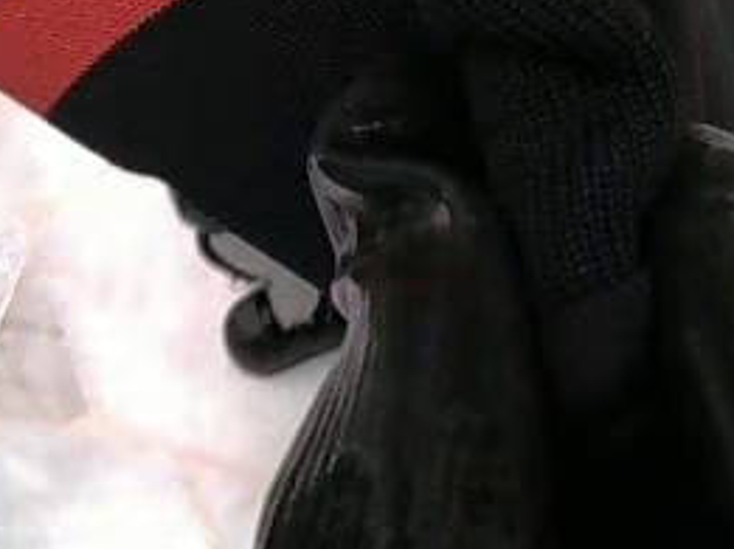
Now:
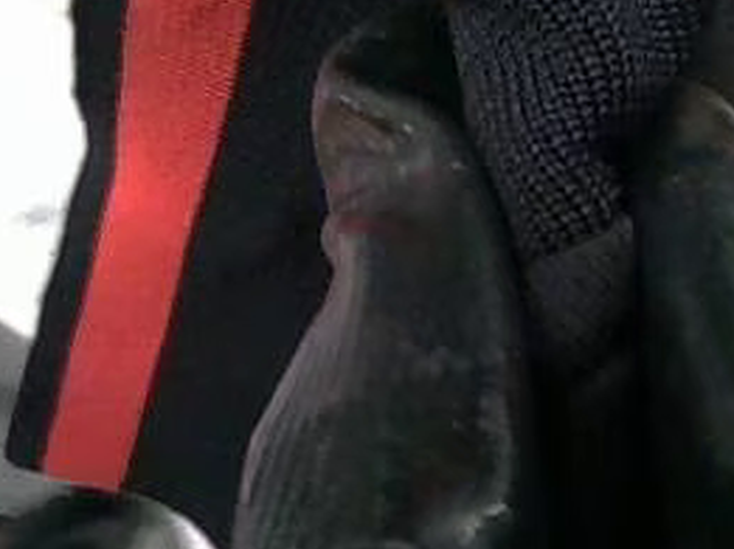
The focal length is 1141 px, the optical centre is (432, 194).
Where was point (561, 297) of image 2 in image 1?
on the gripper
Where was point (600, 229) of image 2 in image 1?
on the gripper
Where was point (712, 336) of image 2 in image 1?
on the gripper
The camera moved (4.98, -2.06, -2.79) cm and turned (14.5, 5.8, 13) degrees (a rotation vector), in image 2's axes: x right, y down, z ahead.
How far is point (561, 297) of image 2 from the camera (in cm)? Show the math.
In image 1: it moves with the camera, so can't triangulate
Estimated depth ≈ 6.9 cm
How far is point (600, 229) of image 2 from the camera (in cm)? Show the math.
In image 1: it moves with the camera, so can't triangulate
Estimated depth ≈ 7.1 cm
